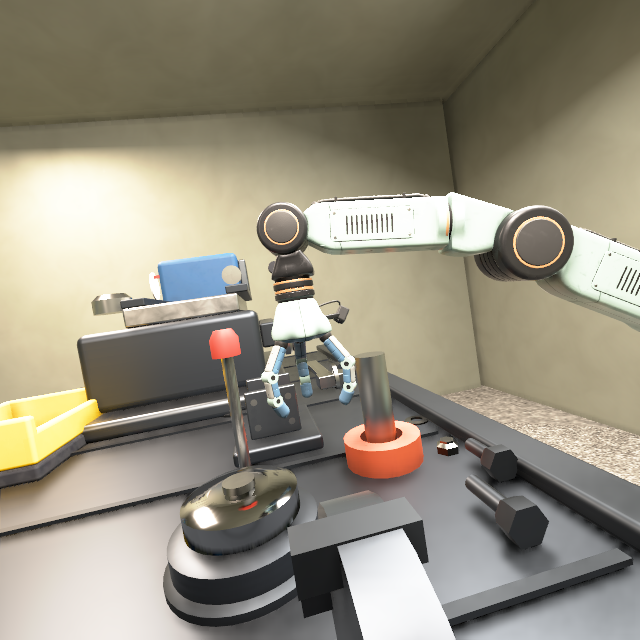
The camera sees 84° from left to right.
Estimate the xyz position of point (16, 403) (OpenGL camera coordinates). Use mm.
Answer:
(-1014, -279, -1174)

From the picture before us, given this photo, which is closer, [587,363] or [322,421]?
[322,421]

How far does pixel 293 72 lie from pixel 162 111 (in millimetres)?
1213

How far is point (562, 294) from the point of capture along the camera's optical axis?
52.4cm

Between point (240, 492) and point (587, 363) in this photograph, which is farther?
point (587, 363)

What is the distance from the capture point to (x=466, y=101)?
336.7 cm

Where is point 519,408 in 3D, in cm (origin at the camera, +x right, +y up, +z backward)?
(172.2, -76.4, -303.4)

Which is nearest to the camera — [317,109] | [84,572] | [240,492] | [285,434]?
[240,492]

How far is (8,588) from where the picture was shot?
487mm

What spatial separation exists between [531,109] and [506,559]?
3.252 metres

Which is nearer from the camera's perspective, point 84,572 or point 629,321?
point 84,572

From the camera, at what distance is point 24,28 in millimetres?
2092

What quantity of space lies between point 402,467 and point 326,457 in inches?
6.46

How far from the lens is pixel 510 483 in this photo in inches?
21.58

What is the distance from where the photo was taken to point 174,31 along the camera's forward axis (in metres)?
2.281

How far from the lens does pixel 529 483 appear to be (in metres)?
0.535

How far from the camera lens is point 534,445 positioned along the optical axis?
1.915ft

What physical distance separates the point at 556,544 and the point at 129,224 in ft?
11.726

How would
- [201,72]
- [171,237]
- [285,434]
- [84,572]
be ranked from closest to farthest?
[84,572]
[285,434]
[201,72]
[171,237]

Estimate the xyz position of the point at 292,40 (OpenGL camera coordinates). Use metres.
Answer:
(-0.197, 2.001, -2.516)

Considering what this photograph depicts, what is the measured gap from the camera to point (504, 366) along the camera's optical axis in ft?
11.313

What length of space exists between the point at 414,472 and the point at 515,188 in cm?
307.3

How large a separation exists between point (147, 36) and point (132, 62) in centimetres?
28.7
